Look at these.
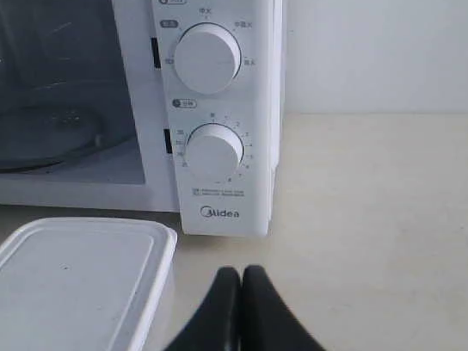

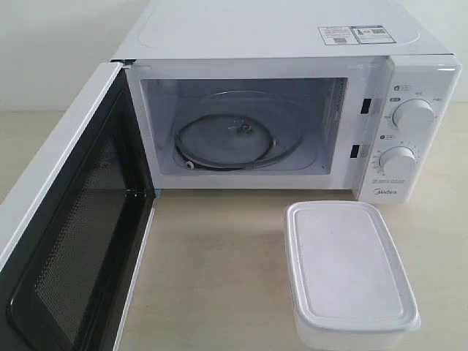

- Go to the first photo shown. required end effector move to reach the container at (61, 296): left: 12.3 cm, down: 10.4 cm, forward: 14.8 cm
